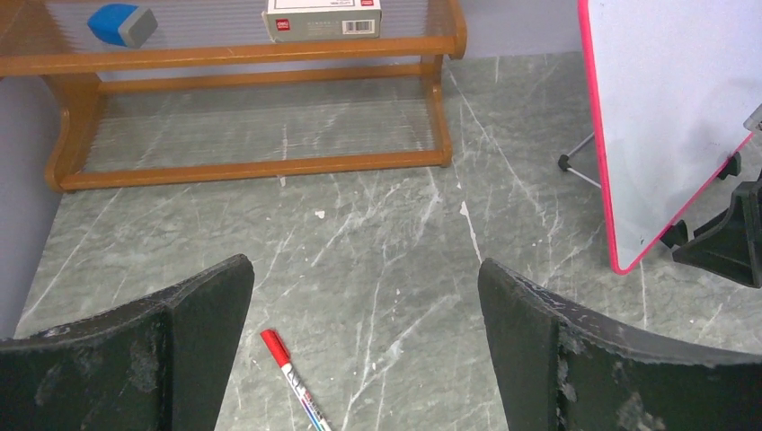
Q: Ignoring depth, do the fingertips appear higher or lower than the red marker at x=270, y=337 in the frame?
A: higher
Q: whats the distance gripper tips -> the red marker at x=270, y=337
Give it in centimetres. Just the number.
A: 28.5
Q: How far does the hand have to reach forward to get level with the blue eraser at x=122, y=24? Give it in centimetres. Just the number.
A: 30.7
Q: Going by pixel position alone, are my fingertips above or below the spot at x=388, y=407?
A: above
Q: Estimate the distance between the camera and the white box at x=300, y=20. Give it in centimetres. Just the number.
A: 38.1
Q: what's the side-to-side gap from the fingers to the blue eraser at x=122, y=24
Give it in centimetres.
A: left 25.3
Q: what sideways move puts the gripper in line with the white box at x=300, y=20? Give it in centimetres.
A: left 7.5
